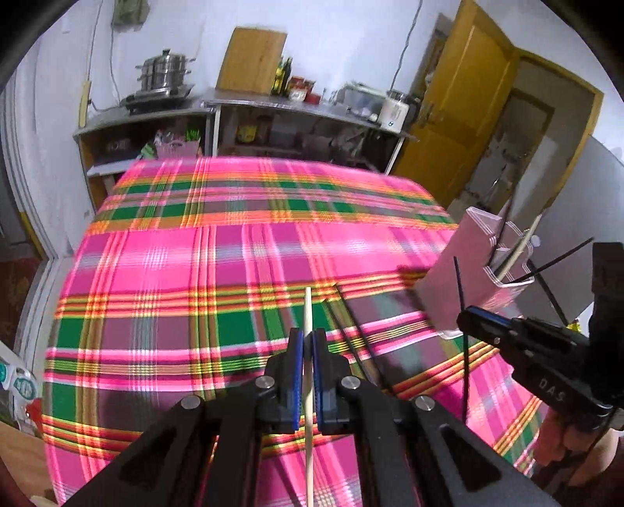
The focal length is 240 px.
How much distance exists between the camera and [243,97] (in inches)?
36.16

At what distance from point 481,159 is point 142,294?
3949mm

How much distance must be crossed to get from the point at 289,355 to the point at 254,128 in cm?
146.1

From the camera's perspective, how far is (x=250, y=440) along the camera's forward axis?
0.054 m

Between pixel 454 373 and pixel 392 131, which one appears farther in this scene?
pixel 392 131

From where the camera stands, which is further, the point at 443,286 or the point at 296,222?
the point at 296,222

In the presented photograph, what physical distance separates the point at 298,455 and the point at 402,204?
508mm

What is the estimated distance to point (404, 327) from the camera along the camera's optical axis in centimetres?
26.8

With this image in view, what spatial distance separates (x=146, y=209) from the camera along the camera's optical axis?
0.293 metres

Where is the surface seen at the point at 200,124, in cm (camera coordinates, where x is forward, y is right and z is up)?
(87.3, -50.6, 68.7)

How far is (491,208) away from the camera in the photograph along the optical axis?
286.3 cm

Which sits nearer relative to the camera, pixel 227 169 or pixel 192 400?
pixel 192 400

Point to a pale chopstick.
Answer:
(308,312)

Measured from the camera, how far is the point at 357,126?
1.344 m

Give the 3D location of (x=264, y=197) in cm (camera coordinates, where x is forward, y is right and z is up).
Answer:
(37.4, -7.4, 12.3)

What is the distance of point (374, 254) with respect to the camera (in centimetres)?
34.2

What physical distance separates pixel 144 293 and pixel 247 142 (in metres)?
1.335

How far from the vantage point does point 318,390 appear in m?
0.077
